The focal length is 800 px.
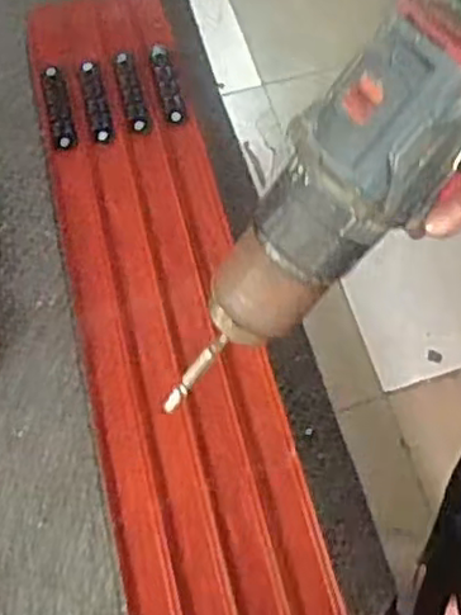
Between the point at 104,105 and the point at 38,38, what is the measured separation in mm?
84

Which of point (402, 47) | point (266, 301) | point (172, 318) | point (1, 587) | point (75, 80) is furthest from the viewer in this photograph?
point (75, 80)

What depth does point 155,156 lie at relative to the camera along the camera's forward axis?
1.932ft

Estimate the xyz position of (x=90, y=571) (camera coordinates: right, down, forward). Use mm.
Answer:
(-78, 145, 492)

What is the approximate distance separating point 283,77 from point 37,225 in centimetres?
142.2

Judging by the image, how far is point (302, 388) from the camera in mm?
526

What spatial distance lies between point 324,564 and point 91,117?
348 mm

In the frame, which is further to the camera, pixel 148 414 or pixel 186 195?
pixel 186 195

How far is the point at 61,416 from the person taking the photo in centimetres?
53.0

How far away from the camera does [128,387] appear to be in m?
0.521

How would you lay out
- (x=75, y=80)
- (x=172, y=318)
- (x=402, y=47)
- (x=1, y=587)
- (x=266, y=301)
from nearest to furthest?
(x=402, y=47) < (x=266, y=301) < (x=1, y=587) < (x=172, y=318) < (x=75, y=80)

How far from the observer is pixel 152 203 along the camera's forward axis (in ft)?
1.894

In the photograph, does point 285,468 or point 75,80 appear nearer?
point 285,468

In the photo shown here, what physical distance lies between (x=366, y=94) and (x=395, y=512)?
4.341 feet

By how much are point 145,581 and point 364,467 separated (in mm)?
1099

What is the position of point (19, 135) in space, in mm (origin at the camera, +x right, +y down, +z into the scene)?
(-162, -133, 615)

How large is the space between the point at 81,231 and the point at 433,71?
1.146 feet

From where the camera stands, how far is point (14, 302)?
0.554 meters

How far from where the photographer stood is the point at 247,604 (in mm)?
475

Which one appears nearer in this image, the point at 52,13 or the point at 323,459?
the point at 323,459

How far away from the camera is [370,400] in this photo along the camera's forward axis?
156.8 centimetres

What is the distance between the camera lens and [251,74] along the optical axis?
1892 millimetres

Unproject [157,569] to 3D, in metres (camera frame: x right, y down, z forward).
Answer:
(-0.040, 0.144, 0.487)
